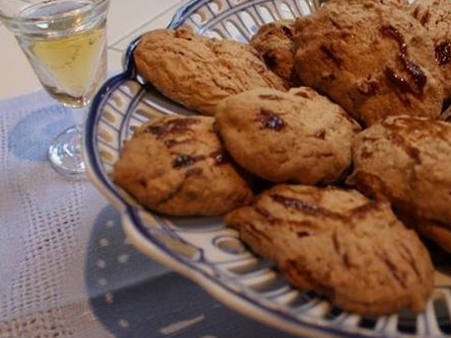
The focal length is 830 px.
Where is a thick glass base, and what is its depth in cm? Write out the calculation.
Pixel: (68, 153)
Opposite edges: (68, 176), (70, 127)
Apparent size = sqrt((70 - 68)**2 + (176 - 127)**2) = 49 px
Real size ~ 2.6 cm
Distance from the camera = focal length * real size / apparent size = 830 * 2.6 / 49 = 44.0 cm
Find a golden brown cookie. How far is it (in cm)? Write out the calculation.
Pixel: (339, 248)
Opposite edges: (237, 209), (432, 288)
Apparent size = sqrt((432 - 237)**2 + (288 - 209)**2) = 210 px
Real size ~ 7.6 cm
Distance from the camera = focal length * real size / apparent size = 830 * 7.6 / 210 = 30.0 cm
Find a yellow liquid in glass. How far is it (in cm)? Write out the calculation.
Pixel: (68, 56)
Opposite edges: (57, 4), (80, 105)
Apparent size = sqrt((80 - 57)**2 + (105 - 4)**2) = 104 px
Real size ~ 5.3 cm
Distance from the camera = focal length * real size / apparent size = 830 * 5.3 / 104 = 42.3 cm
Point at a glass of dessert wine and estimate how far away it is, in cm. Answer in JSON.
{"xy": [62, 44], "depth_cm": 40.8}
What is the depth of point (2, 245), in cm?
38.4
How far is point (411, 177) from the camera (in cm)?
31.0
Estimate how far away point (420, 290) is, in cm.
29.0
